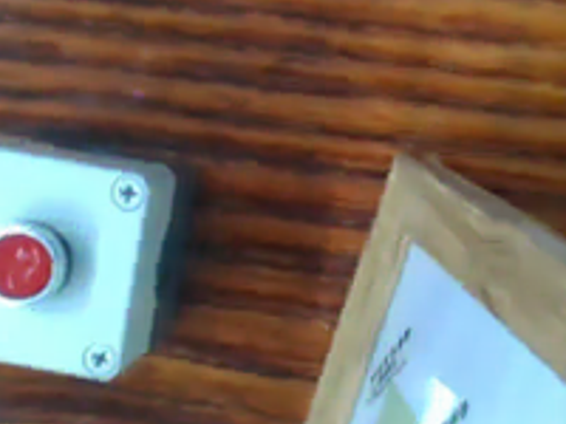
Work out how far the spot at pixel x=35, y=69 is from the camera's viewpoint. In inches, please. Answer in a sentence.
Relative to the camera, the spot at pixel x=35, y=69 sits at a depth of 20.8 in.
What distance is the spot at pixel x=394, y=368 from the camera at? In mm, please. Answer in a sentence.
The spot at pixel x=394, y=368 is at a depth of 434 mm.
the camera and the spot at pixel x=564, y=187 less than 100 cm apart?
yes
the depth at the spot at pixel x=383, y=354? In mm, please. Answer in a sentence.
Looking through the camera, the spot at pixel x=383, y=354 is about 450 mm away.
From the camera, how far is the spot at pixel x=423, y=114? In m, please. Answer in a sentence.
Along the camera's viewing axis, the spot at pixel x=423, y=114 is 0.511 m out.
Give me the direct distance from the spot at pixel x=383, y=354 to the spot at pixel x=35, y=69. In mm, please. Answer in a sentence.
The vector from the spot at pixel x=383, y=354 to the spot at pixel x=35, y=69 has a length of 190 mm.
